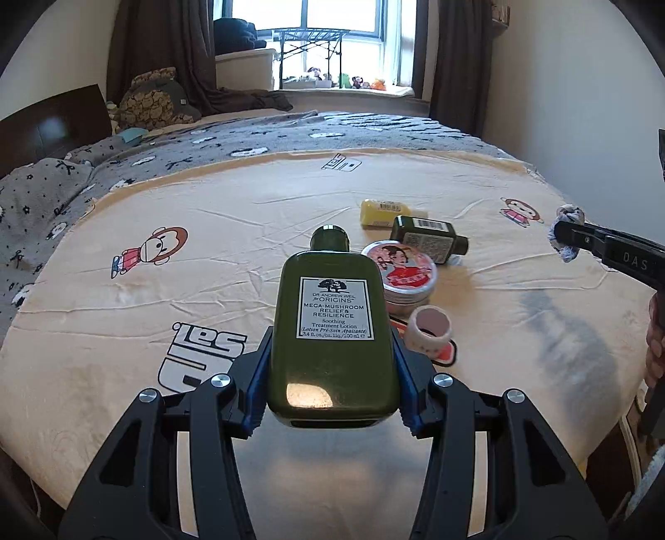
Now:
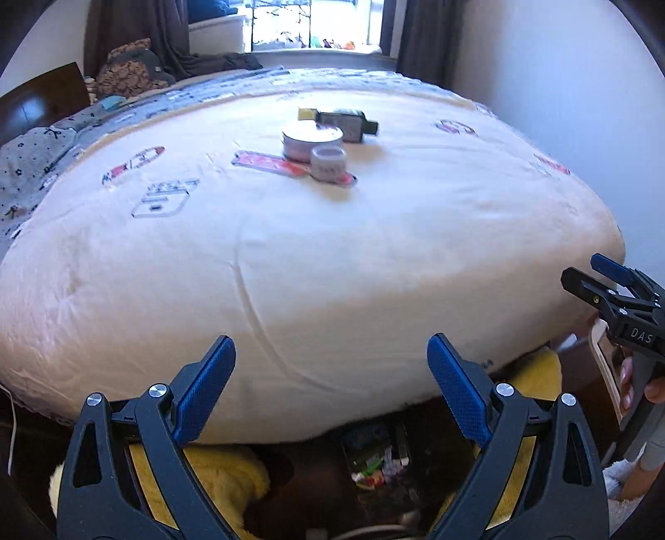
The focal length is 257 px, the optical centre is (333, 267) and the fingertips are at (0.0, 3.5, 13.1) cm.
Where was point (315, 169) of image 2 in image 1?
[414, 344]
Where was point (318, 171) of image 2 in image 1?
[418, 348]
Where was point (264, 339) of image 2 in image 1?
out of view
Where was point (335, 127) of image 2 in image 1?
[425, 257]
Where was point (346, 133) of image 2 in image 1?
[433, 258]
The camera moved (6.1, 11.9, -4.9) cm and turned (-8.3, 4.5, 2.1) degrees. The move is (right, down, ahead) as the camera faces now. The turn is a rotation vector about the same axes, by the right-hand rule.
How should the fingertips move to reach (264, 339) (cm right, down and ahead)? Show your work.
Same point in image 1: out of view, so can't triangulate
Estimated depth ≈ 14.1 cm
Right of the camera ≈ -4.0 cm
Down from the camera ≈ 4.2 cm
Offset = (right, down, depth) − fingertips = (-4.0, 4.2, 14.1) − (0.0, 3.5, 13.1) = (-4.0, 0.7, 1.0) cm
Would closing now pinch that exact spot? maybe
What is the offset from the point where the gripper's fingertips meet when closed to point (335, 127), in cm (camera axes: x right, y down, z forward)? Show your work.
Same point in image 1: (425, 257)
Lens distortion: too large to triangulate
Estimated depth ≈ 26.2 cm
Right of the camera ≈ 0.2 cm
Down from the camera ≈ -16.0 cm
Offset = (right, down, depth) − fingertips = (0.2, -16.0, 26.2) − (0.0, 3.5, 13.1) = (0.2, -19.5, 13.1) cm
Would closing now pinch that exact spot? no
